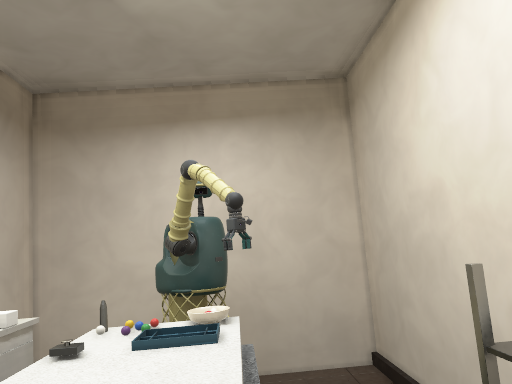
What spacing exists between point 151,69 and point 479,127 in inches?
102.94

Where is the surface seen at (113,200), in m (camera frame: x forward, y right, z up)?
(3.683, -1.304, -0.078)

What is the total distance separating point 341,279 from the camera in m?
3.686

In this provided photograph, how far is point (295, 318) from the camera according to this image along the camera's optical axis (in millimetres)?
3618

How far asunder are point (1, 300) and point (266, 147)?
8.225 ft

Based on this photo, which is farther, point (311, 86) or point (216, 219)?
point (311, 86)

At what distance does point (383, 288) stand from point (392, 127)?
1.334 metres

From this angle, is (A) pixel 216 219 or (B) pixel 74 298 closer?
(A) pixel 216 219

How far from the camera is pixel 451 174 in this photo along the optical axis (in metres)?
2.188

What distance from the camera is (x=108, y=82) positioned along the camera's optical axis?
3662 mm

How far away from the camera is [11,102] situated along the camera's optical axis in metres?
3.402

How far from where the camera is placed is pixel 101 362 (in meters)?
1.112

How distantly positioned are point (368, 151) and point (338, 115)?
0.608m

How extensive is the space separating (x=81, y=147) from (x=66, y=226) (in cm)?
73.7

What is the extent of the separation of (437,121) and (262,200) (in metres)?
1.816

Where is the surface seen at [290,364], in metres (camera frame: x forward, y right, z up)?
(3.562, 0.305, -1.527)

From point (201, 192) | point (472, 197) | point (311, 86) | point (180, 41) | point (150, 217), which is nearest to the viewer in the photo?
point (472, 197)

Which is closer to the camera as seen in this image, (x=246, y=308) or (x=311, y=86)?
(x=246, y=308)

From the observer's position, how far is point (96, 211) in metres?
3.661

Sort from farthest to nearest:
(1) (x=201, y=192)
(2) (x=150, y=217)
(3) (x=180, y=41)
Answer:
(2) (x=150, y=217) → (3) (x=180, y=41) → (1) (x=201, y=192)

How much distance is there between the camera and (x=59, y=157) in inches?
146.15

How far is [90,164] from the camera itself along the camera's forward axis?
12.197 ft

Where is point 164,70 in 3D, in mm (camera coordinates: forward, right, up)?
(3508, -798, 1059)
